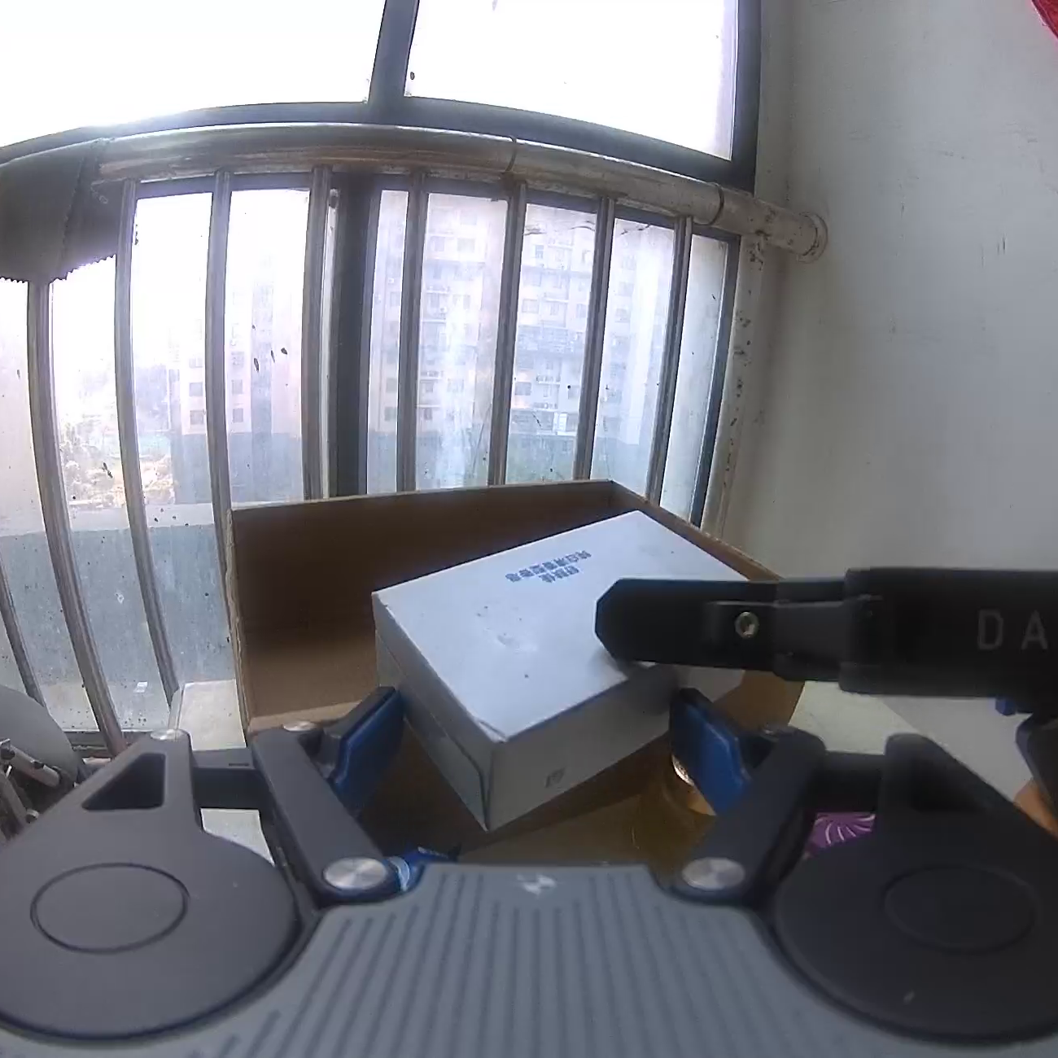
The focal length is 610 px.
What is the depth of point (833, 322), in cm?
84.0
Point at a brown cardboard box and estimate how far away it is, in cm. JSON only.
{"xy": [308, 567], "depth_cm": 52.2}
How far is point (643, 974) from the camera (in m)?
0.04
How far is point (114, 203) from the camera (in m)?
0.53
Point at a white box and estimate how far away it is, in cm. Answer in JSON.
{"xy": [520, 706], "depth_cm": 12.6}
